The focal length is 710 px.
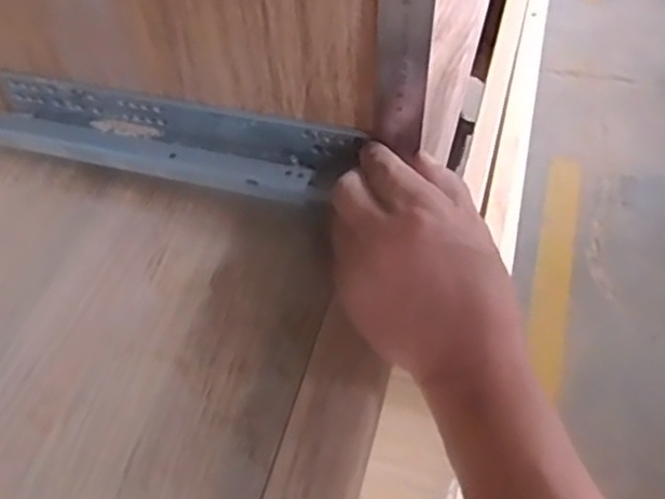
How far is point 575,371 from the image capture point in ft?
4.958

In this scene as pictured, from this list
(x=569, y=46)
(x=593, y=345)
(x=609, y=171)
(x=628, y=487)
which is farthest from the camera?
(x=569, y=46)

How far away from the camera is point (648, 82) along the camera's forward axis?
2030 millimetres

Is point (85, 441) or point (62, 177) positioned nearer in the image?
point (85, 441)

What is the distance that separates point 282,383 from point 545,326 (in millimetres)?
1270

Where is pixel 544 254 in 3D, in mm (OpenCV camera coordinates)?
(494, 11, 1683)

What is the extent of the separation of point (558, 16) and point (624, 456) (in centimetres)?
130.0

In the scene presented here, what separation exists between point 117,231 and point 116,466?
0.162 meters

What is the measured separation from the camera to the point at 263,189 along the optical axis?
0.444m

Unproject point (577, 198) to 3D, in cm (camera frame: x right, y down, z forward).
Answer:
(59.4, -12.5, 176.0)

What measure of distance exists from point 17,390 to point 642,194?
65.55 inches

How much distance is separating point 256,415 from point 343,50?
206 millimetres

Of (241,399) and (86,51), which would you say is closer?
(241,399)

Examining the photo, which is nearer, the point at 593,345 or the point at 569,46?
the point at 593,345

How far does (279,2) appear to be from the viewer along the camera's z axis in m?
0.374

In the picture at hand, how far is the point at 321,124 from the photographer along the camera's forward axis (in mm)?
439

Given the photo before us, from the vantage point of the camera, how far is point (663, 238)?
171.3 centimetres

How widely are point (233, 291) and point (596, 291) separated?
1.377 meters

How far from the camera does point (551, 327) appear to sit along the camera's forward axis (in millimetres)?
1572

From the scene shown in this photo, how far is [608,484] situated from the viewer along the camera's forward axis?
1345 millimetres

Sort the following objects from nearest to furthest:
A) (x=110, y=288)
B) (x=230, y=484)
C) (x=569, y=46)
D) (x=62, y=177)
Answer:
(x=230, y=484), (x=110, y=288), (x=62, y=177), (x=569, y=46)

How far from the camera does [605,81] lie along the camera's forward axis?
2.005 metres

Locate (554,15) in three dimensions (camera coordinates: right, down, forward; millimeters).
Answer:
(650, -687, 2119)
